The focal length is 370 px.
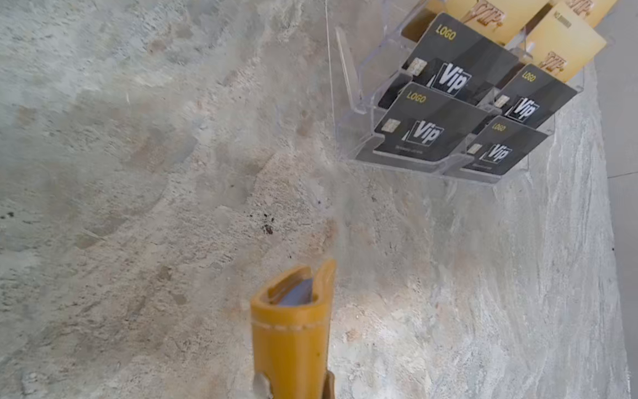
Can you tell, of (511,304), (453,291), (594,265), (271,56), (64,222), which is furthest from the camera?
(594,265)

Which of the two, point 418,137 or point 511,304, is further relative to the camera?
point 511,304

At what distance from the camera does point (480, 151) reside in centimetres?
30.4

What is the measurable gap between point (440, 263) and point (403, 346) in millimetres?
72

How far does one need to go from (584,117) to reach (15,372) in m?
0.66

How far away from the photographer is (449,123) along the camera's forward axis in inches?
10.12

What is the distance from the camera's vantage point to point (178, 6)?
0.608 ft

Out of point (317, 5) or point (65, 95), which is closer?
point (65, 95)

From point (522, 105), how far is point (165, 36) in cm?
25.3

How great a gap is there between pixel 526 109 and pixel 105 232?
302mm

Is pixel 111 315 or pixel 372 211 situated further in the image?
pixel 372 211

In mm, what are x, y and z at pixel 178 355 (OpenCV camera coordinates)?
(-63, 65, 154)

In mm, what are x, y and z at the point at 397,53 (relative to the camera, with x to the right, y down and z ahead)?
(43, -76, 225)

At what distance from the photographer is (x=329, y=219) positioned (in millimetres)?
225

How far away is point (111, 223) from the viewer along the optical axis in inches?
5.81

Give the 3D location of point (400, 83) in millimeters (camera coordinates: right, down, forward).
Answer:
(43, -57, 214)

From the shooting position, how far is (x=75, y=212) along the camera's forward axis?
14.0cm

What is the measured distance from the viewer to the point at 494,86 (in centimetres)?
26.5

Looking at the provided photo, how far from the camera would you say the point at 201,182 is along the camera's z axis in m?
0.18

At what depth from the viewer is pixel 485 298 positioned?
0.33 m

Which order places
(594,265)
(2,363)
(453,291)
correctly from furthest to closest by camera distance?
(594,265)
(453,291)
(2,363)

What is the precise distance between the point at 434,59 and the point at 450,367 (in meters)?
0.20

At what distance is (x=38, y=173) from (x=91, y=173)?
0.02 m
